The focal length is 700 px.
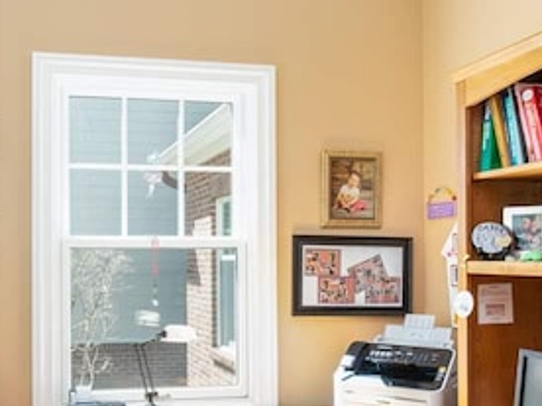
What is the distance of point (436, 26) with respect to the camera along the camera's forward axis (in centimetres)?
327

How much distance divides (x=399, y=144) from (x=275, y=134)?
1.93 feet

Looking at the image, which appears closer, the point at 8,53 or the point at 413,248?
the point at 8,53

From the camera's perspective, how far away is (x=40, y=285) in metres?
2.71

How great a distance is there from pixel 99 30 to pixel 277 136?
872 mm

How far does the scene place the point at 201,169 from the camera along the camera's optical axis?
3.09 meters

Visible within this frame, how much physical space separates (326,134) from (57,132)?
1166 mm

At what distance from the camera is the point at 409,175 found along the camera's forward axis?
130 inches

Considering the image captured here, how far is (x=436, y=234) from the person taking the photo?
3.19m

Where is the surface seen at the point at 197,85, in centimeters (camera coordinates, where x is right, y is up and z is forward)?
(-32, 50, 305)

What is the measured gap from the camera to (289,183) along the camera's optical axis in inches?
122

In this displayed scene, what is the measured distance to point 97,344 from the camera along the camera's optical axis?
286 centimetres

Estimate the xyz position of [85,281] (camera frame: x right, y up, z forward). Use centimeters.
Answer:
(-78, -33, 287)

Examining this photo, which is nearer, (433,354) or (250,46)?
(433,354)

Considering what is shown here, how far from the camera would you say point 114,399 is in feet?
9.39

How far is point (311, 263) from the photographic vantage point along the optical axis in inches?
122

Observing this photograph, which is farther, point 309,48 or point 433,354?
point 309,48

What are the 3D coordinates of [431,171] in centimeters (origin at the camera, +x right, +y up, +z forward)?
(70, 13, 325)

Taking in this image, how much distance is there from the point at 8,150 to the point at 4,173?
0.32ft

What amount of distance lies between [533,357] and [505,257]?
367 mm

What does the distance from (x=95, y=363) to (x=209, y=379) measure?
507 millimetres
